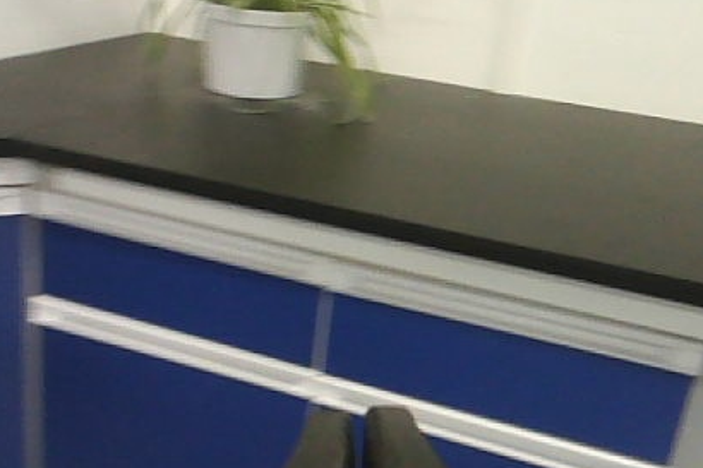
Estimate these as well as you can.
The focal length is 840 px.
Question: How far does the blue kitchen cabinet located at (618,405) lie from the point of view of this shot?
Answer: ~85.3 centimetres

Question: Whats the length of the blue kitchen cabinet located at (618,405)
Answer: ~35.6 centimetres

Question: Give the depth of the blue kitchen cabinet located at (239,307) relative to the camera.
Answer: ~91.4 centimetres

